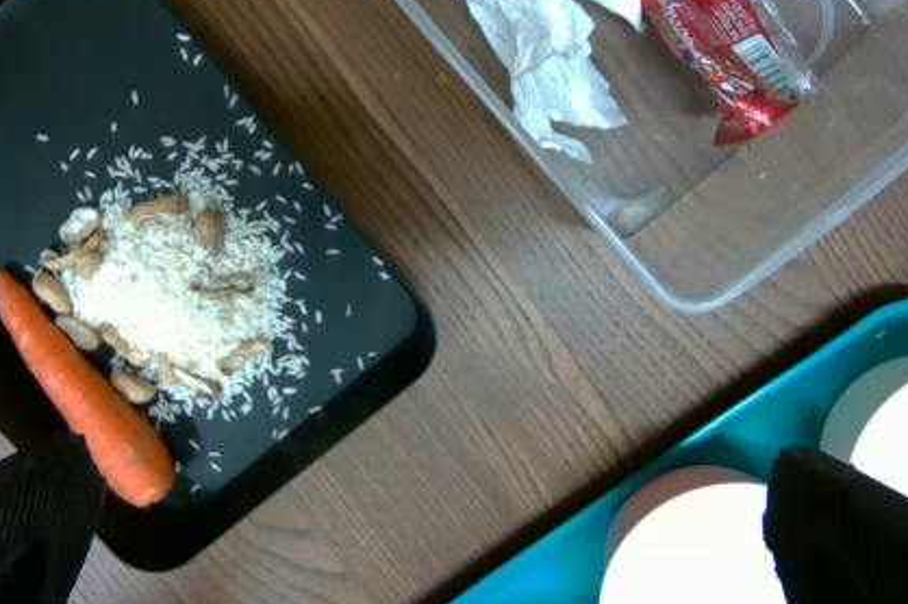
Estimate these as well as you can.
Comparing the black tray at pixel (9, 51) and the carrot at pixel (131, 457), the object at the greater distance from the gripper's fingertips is the black tray.
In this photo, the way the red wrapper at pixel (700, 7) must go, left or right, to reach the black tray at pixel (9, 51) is left.
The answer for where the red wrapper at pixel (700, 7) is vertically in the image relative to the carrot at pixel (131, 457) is up.
